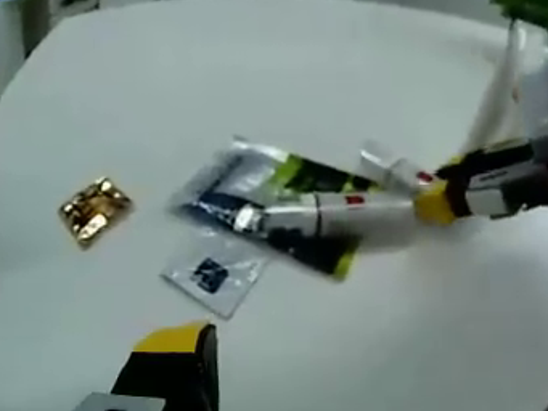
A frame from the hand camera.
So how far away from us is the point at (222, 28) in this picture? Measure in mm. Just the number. 648
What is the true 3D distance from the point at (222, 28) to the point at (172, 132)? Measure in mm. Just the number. 401
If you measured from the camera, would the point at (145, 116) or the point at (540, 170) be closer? point at (540, 170)
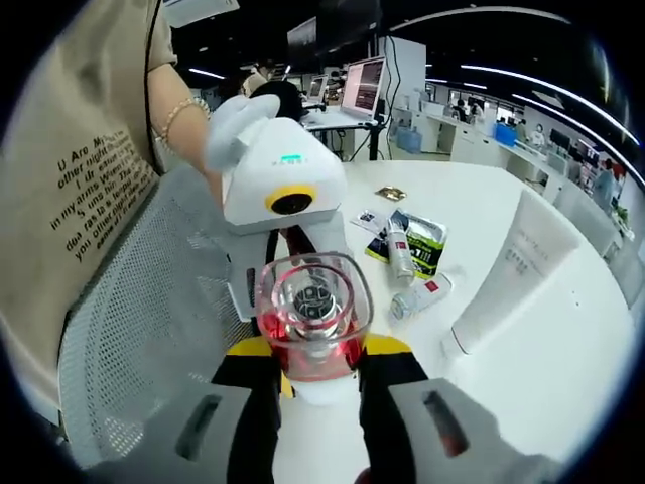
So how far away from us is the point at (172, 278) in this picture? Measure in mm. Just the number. 193
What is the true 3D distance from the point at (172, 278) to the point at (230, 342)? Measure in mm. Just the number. 99
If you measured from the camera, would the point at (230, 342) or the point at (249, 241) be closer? point at (249, 241)
